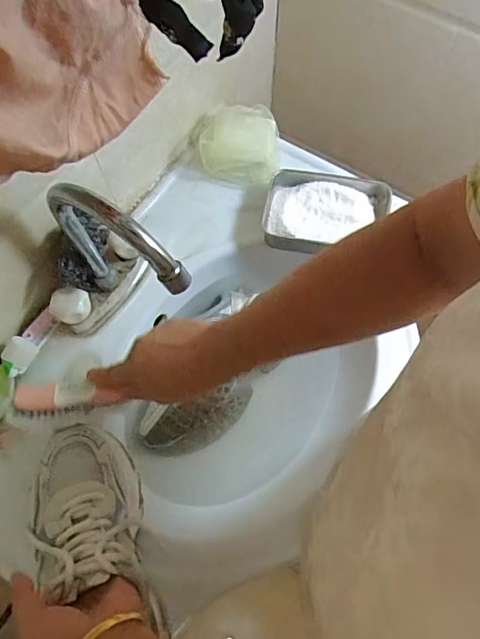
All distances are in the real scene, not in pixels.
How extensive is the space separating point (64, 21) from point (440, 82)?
1.607ft

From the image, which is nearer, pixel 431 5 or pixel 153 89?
pixel 153 89

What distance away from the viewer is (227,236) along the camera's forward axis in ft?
2.026

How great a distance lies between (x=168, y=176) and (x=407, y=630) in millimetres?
579

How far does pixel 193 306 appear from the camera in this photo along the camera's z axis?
641 mm

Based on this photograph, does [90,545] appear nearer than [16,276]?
Yes

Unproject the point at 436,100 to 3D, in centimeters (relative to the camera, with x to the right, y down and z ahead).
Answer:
(24.2, -27.1, 60.2)

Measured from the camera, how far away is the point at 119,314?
23.24 inches

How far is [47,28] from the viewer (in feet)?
0.815

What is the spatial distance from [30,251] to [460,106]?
52.9 cm

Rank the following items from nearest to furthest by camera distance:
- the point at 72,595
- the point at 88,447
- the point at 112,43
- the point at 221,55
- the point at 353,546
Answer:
the point at 353,546 < the point at 112,43 < the point at 221,55 < the point at 72,595 < the point at 88,447

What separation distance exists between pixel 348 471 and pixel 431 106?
1.648 ft

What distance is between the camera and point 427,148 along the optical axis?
0.666 meters

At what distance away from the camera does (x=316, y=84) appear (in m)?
0.758

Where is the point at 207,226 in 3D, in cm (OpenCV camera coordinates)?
(-4.2, -12.1, 63.2)

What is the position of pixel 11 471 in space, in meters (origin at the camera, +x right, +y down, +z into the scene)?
(-0.240, 0.160, 0.518)

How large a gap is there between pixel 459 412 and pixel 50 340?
1.601 feet

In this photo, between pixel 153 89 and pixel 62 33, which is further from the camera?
pixel 153 89

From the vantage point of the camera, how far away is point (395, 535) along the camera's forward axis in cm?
21.2

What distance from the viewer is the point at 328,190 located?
1.948 ft

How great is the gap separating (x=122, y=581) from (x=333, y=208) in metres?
0.448

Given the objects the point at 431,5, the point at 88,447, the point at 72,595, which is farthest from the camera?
the point at 431,5

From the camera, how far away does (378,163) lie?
82.5 cm
